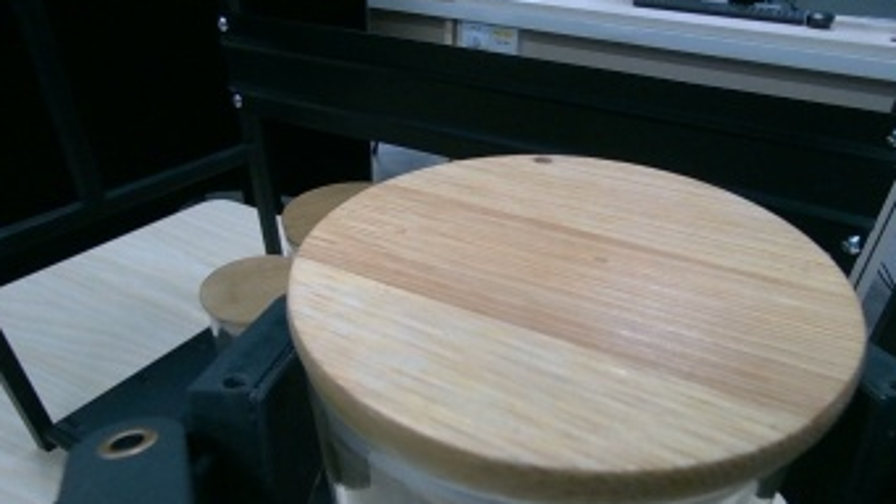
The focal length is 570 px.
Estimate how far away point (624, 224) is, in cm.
8.2
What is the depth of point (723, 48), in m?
1.33
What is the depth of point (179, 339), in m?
0.44
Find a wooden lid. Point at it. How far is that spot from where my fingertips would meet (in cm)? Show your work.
Where the fingertips would meet: pixel (524, 322), depth ≈ 11.2 cm
Wooden lid: pixel (574, 305), depth ≈ 6.7 cm
Ahead = object depth − fingertip depth = 6.7 − 11.2 = -4.5 cm
Right of the fingertips ≈ 0.2 cm
Down from the fingertips ≈ -0.5 cm
Straight-line distance = √(ahead² + right² + down²) = √((-4.5)² + 0.2² + (-0.5)²) = 4.5 cm
